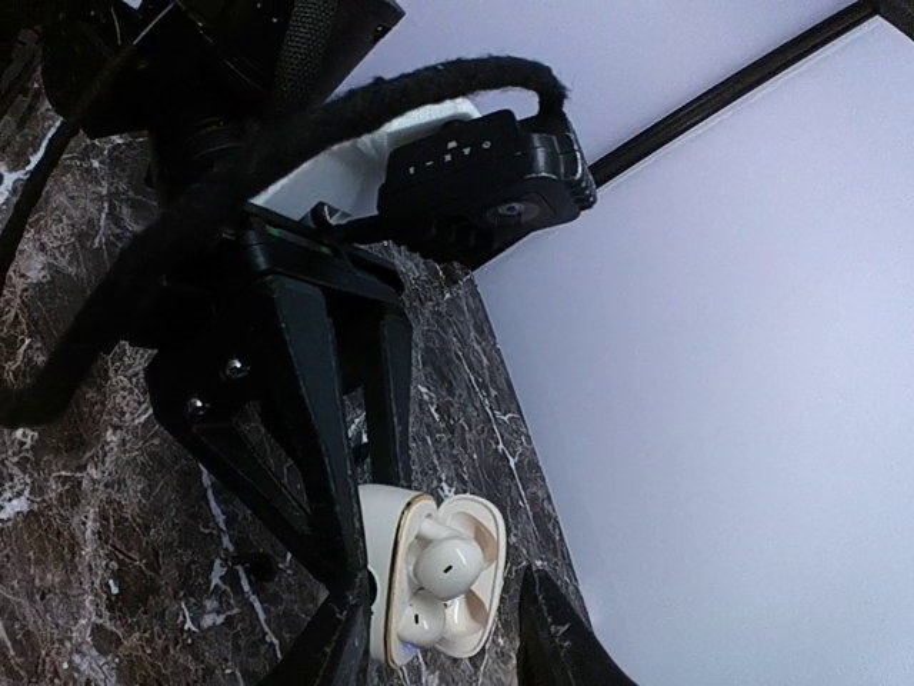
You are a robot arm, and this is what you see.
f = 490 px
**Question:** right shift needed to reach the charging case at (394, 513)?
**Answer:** Nope.

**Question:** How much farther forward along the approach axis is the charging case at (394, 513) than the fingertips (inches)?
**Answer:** Approx. 1.1 in.

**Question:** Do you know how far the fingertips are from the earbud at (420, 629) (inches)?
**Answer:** Approx. 1.3 in.

